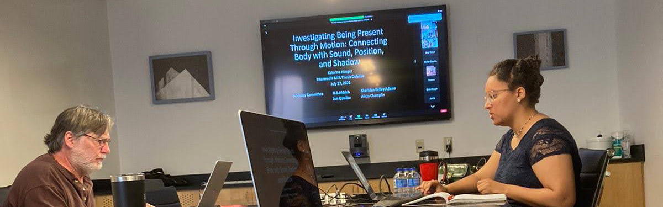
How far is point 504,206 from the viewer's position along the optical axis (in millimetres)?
2057

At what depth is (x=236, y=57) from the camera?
17.3 ft

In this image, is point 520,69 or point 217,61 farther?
point 217,61

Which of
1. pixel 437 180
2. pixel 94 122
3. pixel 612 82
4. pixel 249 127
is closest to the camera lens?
pixel 249 127

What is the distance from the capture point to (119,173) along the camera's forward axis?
5379 mm

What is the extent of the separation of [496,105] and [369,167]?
266cm

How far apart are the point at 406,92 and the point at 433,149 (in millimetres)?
470

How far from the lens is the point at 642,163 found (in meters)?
4.69

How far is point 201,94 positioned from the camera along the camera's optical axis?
5.28m

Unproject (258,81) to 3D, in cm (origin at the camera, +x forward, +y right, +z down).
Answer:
(526, -55, -17)

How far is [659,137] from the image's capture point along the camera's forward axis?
435cm

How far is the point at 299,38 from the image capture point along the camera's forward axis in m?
5.14

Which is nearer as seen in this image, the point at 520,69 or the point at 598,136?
the point at 520,69

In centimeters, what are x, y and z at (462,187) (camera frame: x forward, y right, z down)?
(286, 54, 35)

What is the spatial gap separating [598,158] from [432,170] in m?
0.77

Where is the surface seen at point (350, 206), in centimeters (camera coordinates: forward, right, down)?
(243, 7, 36)

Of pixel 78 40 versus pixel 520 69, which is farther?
pixel 78 40

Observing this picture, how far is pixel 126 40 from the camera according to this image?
17.6 feet

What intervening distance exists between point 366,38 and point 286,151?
3.51m

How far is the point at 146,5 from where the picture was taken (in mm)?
5348

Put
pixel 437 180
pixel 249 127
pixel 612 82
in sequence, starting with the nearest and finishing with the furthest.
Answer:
pixel 249 127
pixel 437 180
pixel 612 82

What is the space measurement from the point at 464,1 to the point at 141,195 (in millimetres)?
3605

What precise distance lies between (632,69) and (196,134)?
315 cm
